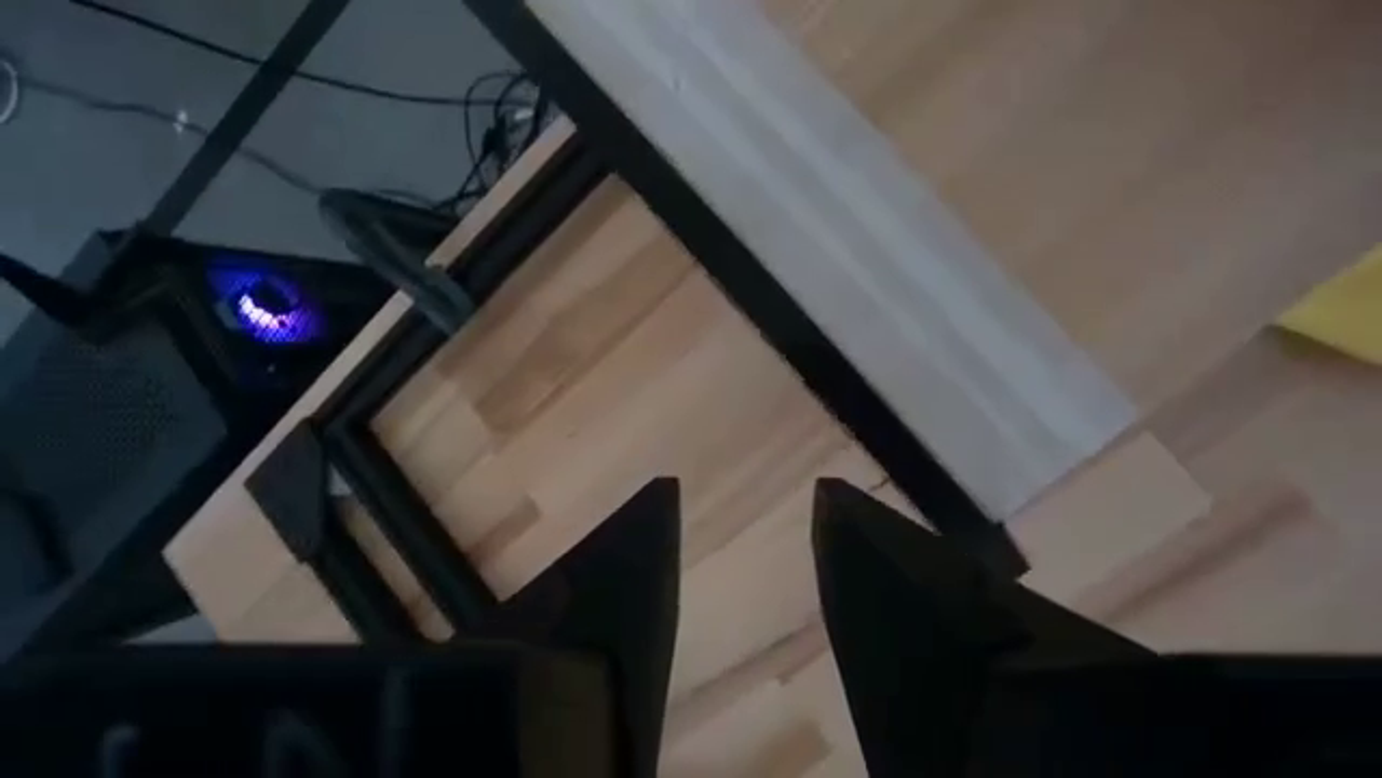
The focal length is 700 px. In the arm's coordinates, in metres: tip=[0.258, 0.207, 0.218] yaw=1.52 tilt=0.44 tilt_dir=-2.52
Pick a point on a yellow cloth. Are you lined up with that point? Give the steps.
Yellow cloth: at (1335, 316)
Spot straight below the gripper: (819, 467)
Gap right in the image: about 0.173 m
Gap up in the image: about 0.047 m
Image right, in the arm's axes = (cos(yaw), sin(yaw)) = (cos(1.52), sin(1.52)) = (0.051, 0.999)
Image up, in the arm's axes = (-sin(yaw), cos(yaw)) = (-0.999, 0.051)
Move = gap right * image right + gap up * image up = 0.173 * (0.051, 0.999) + 0.047 * (-0.999, 0.051) = (-0.038, 0.175) m
New position = tip + move = (0.258, 0.207) + (-0.038, 0.175) = (0.220, 0.382) m
Distance to move = sqrt((-0.038)^2 + 0.175^2) = 0.179 m
Lined up (within 0.02 m)? 0.179 >= 0.02, so no
